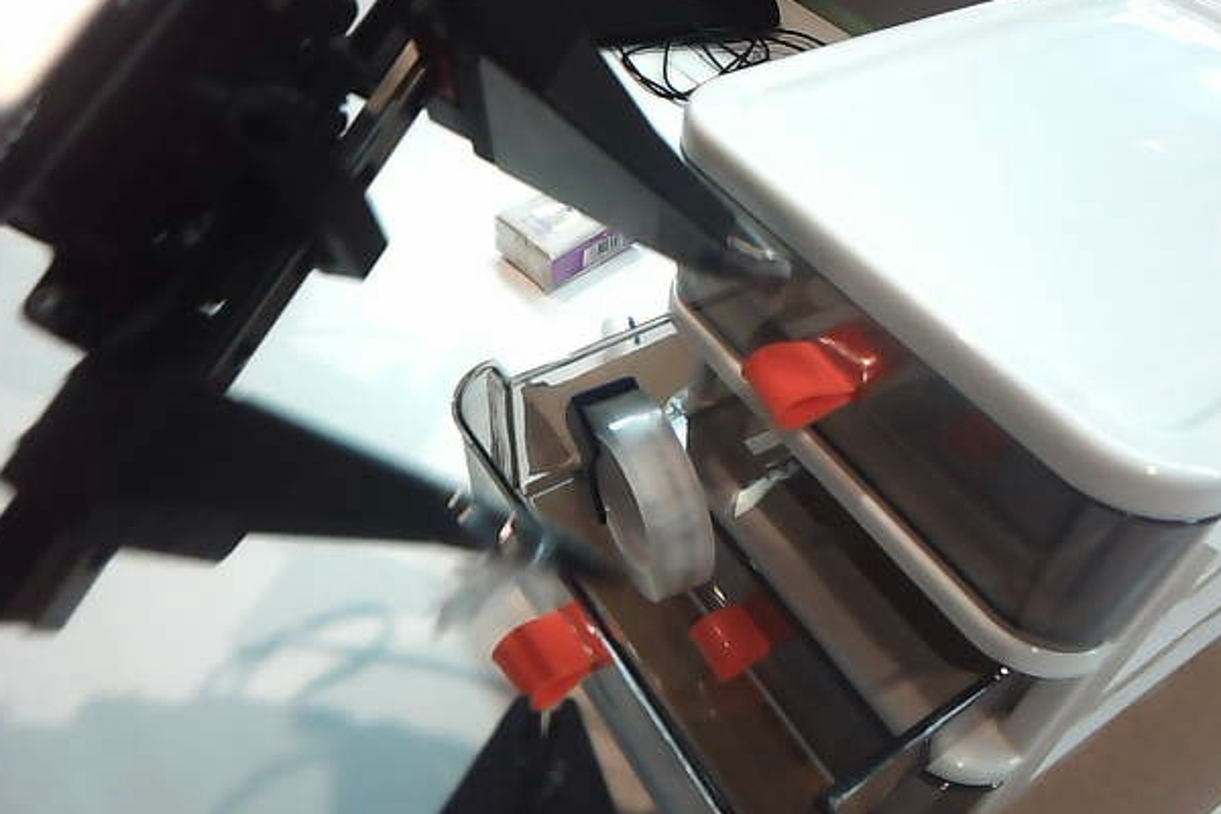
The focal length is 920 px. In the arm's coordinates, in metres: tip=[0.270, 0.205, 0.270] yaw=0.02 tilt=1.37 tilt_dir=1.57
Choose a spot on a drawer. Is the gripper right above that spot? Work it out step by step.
Drawer: at (990, 198)
Going straight down, the gripper lands: below the picture
Error right in the picture: about 0.073 m
Error up in the picture: about 0.108 m
Picture right, in the arm's axes = (cos(yaw), sin(yaw)) = (cos(0.02), sin(0.02)) = (1.000, 0.020)
Picture up, in the arm's axes = (-sin(yaw), cos(yaw)) = (-0.020, 1.000)
Move = error right * picture right + error up * picture up = 0.073 * (1.000, 0.020) + 0.108 * (-0.020, 1.000) = (0.071, 0.109) m
Target = tip + move = (0.270, 0.205) + (0.071, 0.109) = (0.341, 0.314) m
Length of the move = sqrt(0.071^2 + 0.109^2) = 0.130 m
Lined up (within 0.02 m)? 0.130 >= 0.02, so no
